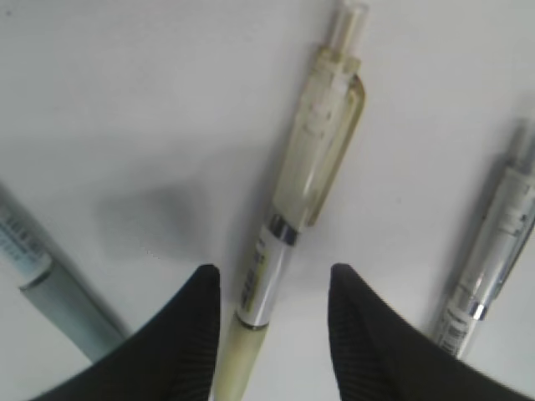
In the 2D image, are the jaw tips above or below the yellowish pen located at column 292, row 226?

In the 2D image, the jaw tips are below the yellowish pen located at column 292, row 226.

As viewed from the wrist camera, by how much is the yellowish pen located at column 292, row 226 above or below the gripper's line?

About 23 mm up.

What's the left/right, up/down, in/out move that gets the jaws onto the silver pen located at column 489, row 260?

63 mm right, 9 mm up and 5 mm forward.

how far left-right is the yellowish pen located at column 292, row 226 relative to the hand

5 mm right, approximately.

